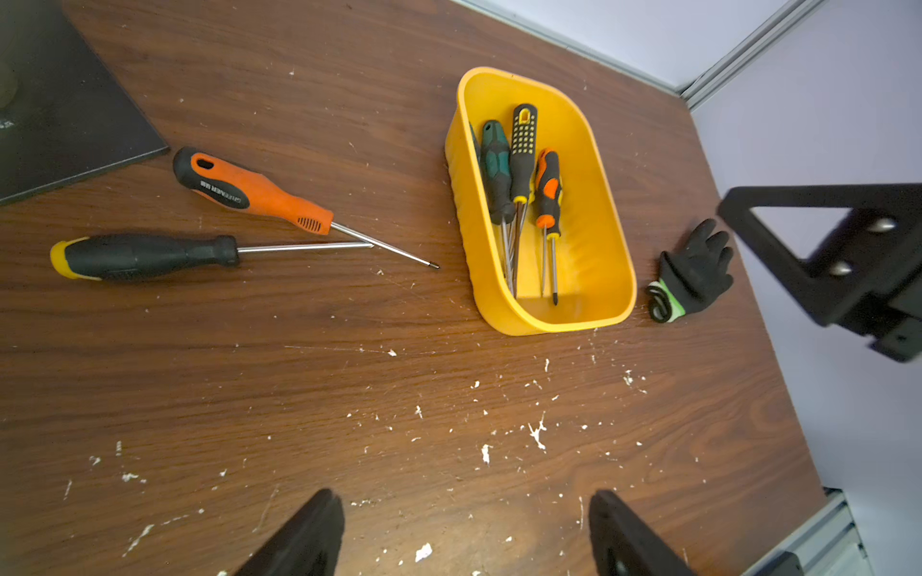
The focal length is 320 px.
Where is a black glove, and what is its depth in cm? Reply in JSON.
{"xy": [693, 274], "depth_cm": 45.3}
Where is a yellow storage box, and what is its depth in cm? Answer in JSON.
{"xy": [461, 210], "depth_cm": 30.6}
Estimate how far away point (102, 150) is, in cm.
21.6
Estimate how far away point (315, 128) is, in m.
0.29
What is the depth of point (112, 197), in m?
0.21
